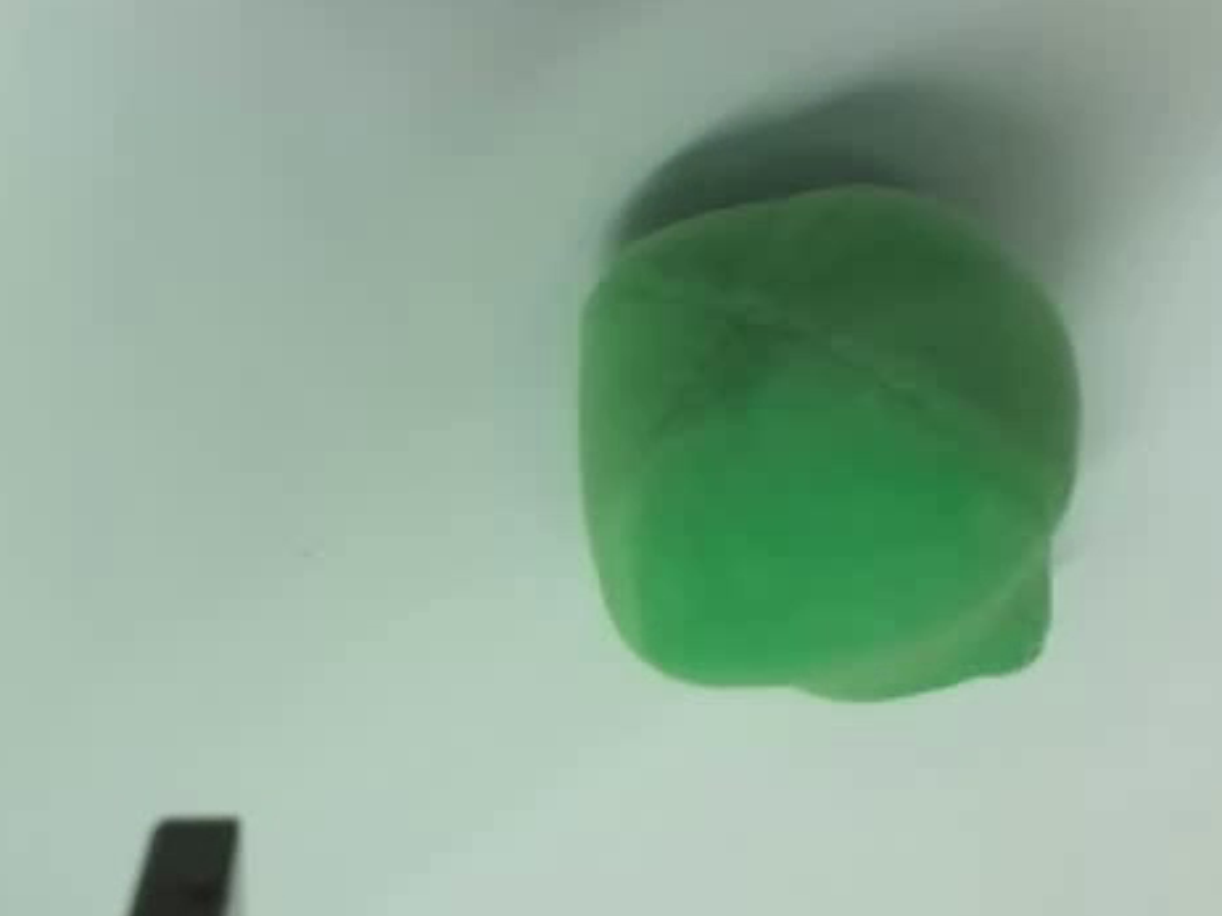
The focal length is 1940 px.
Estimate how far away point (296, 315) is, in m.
0.272
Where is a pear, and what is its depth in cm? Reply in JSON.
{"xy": [830, 447], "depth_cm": 22.4}
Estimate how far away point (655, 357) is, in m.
0.238
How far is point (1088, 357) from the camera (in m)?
0.280
